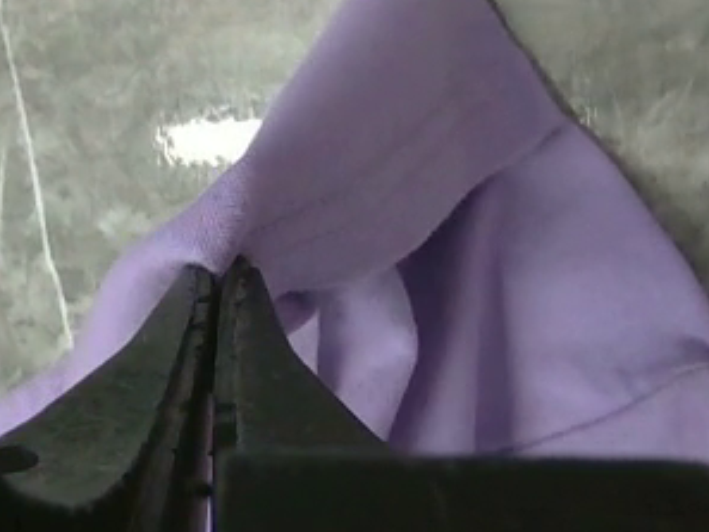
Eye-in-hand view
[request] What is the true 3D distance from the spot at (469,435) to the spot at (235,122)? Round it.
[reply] 10 cm
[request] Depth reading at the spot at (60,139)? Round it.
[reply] 27 cm
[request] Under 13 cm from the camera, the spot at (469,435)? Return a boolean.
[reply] False
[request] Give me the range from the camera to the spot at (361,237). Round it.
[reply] 19 cm
